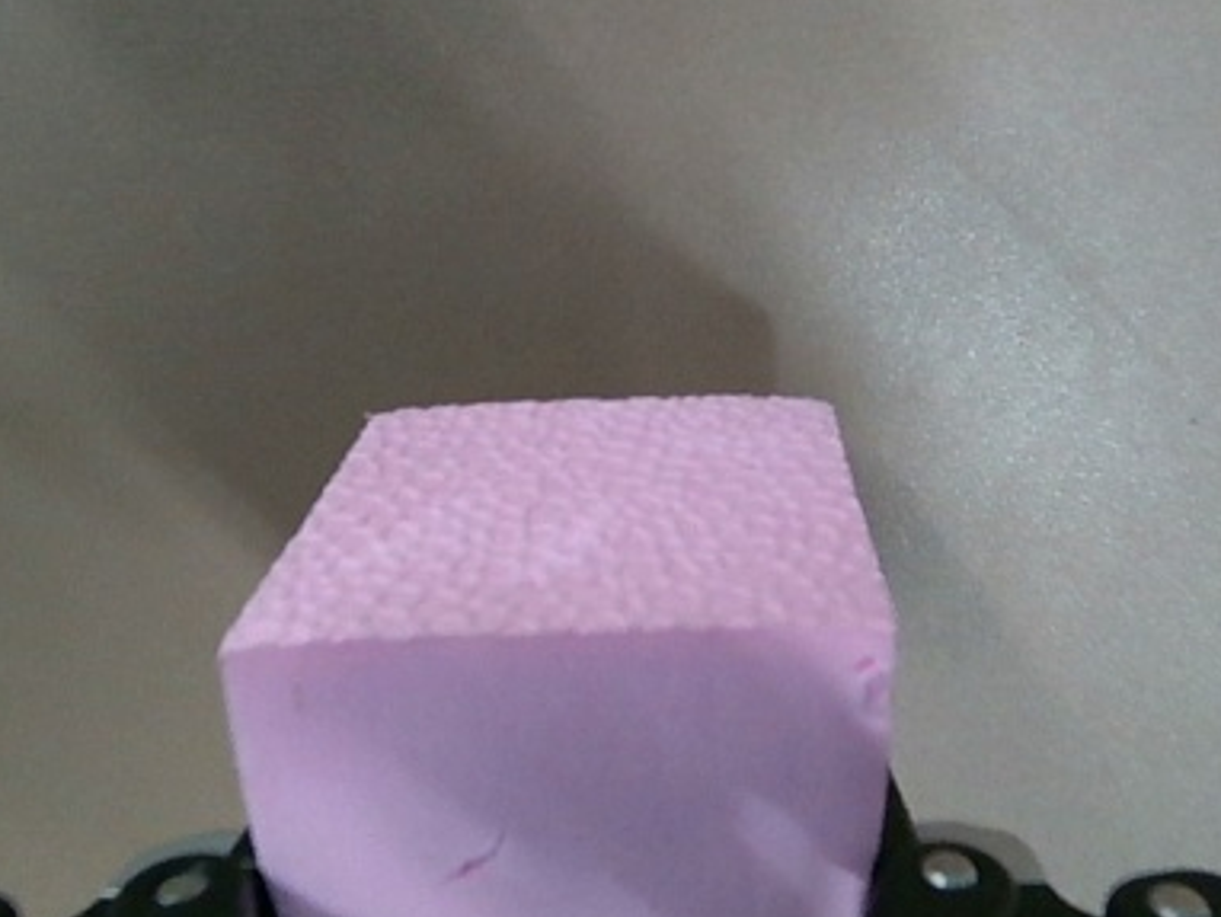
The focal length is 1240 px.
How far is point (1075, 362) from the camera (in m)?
0.192
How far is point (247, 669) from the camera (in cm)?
10.6
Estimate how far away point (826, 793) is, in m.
0.110
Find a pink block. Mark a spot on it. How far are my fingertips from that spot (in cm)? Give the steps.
Where the fingertips would meet: pixel (600, 749), depth ≈ 16.4 cm
Pink block: pixel (557, 675), depth ≈ 10.6 cm
Forward = object depth - fingertip depth = 10.6 - 16.4 = -5.8 cm
Right of the fingertips ≈ 0.0 cm
Down from the fingertips ≈ -2.7 cm
Total distance = √(forward² + right² + down²) = √((-5.8)² + 0.0² + (-2.7)²) = 6.4 cm
